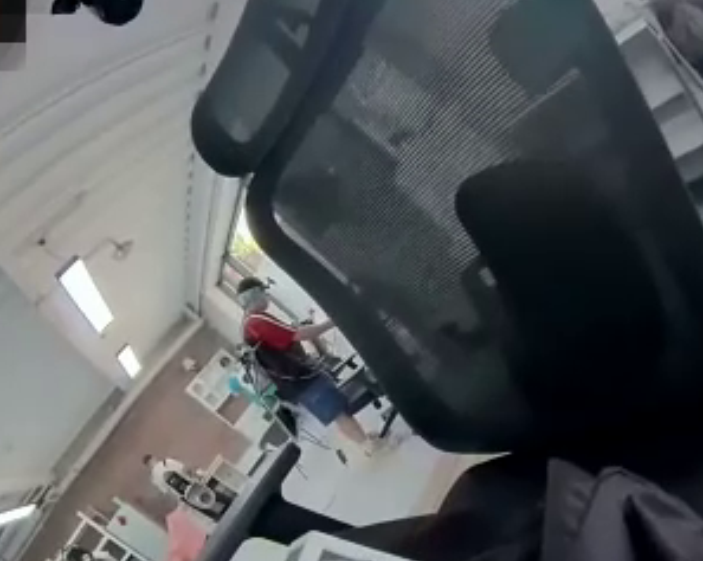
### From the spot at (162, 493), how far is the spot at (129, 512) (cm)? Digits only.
58.7

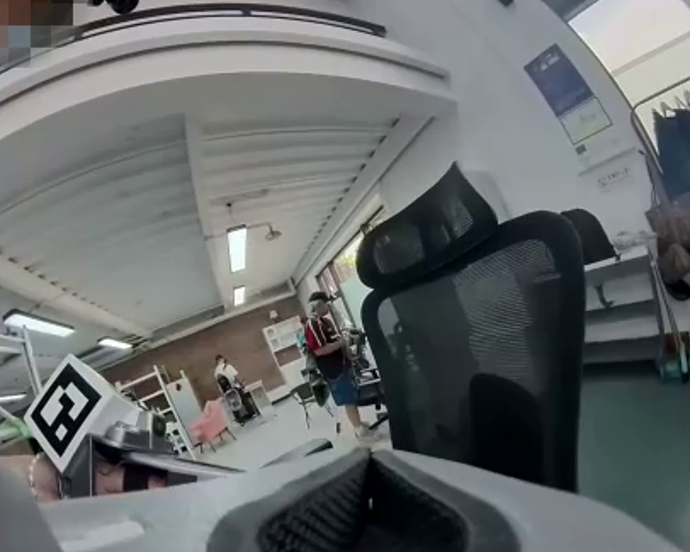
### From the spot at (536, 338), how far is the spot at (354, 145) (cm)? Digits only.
284.9

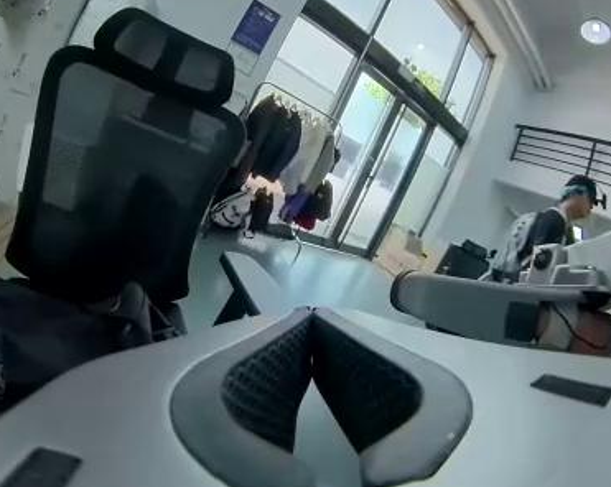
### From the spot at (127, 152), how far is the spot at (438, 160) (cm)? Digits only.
444.7

